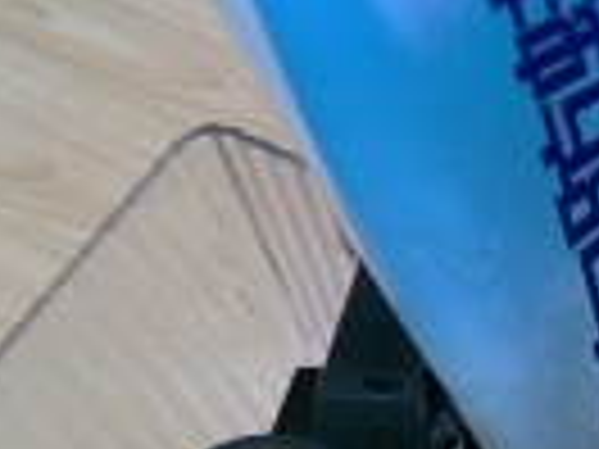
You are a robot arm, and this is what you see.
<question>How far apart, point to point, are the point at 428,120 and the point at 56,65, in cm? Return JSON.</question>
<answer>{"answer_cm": 35.8}</answer>
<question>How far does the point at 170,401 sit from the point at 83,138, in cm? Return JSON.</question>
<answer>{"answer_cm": 20.0}</answer>
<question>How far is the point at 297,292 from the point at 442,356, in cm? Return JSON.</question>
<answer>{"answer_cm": 11.7}</answer>
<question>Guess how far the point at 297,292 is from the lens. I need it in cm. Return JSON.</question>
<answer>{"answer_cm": 19.1}</answer>
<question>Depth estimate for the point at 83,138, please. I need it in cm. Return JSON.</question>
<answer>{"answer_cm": 37.3}</answer>
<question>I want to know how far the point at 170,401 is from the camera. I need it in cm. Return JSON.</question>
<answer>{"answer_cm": 19.0}</answer>
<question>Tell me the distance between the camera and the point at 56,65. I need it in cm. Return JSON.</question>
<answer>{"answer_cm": 40.6}</answer>
